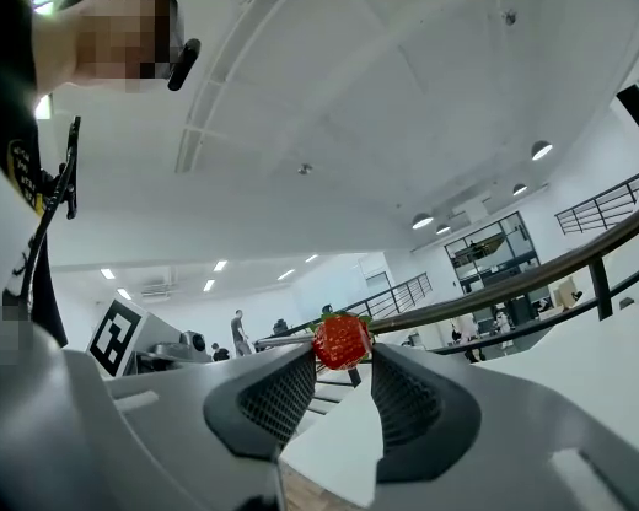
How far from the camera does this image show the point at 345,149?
3134 mm

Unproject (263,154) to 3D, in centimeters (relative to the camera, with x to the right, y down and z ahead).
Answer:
(-93.0, -161.9, 275.8)

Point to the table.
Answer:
[618, 374]

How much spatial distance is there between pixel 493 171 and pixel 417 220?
153.46 inches

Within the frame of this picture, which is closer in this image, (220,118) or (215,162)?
(220,118)

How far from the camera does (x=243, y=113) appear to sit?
2092 millimetres

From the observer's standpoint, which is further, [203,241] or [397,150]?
[397,150]

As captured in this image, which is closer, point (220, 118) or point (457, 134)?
point (220, 118)

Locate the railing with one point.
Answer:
(595, 258)

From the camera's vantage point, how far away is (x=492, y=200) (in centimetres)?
479.9

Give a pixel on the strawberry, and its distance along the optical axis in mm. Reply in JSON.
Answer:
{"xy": [341, 338], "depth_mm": 94}

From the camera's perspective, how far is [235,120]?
214.1cm

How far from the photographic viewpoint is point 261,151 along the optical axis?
2.712 m

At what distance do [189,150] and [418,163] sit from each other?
4.530m

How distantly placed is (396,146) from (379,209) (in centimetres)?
203.6

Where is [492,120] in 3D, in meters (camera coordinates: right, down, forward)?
(3.760, -3.087, 2.529)

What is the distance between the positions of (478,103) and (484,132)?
98.5 cm

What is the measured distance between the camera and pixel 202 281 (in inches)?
246.50

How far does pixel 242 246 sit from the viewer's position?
2.725m

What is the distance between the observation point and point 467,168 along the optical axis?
161.16 inches
